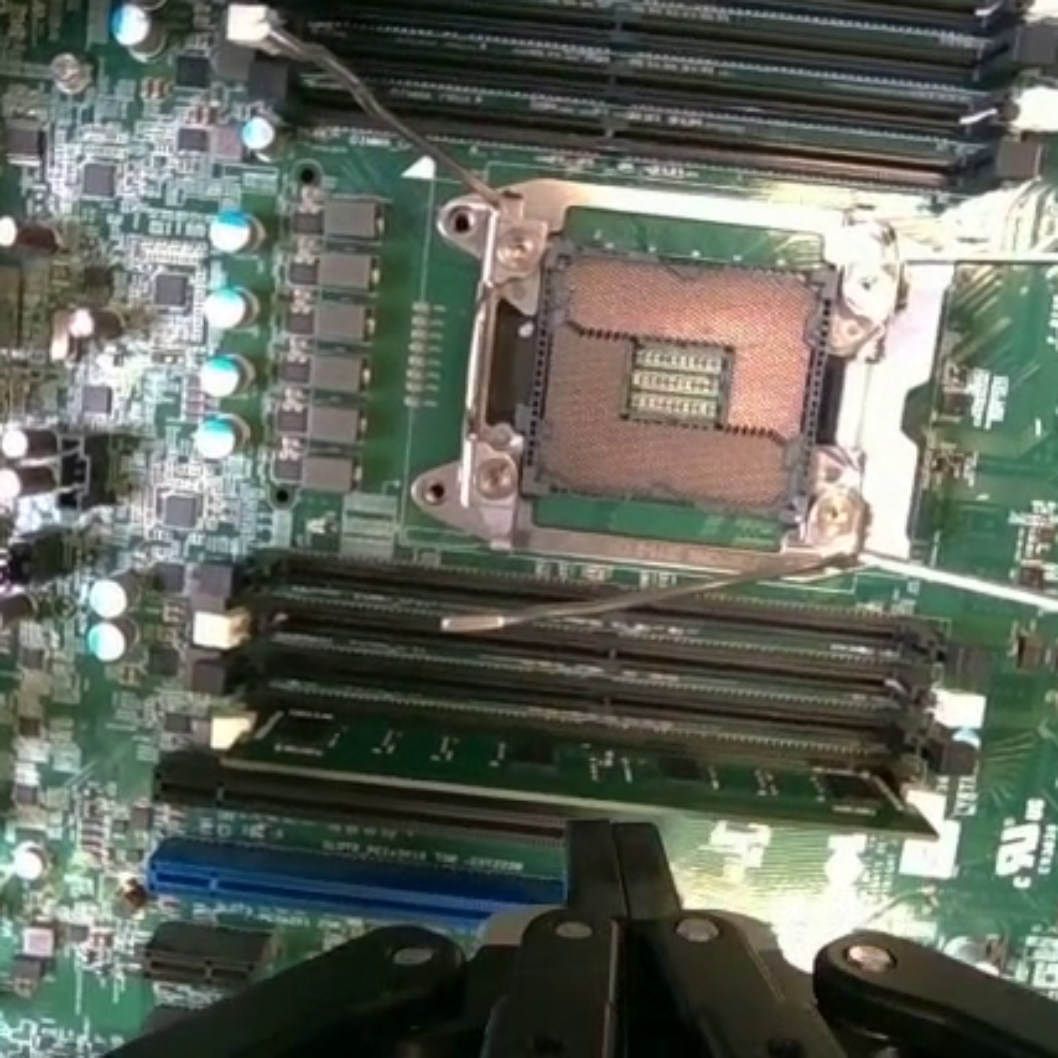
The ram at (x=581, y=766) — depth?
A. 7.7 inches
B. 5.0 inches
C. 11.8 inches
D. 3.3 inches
A
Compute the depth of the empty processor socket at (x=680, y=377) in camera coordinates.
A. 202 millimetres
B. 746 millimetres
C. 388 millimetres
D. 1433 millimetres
A
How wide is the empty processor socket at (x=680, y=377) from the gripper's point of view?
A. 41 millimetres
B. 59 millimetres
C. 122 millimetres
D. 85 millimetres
B
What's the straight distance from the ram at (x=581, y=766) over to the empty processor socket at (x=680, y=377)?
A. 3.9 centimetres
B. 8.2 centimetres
B
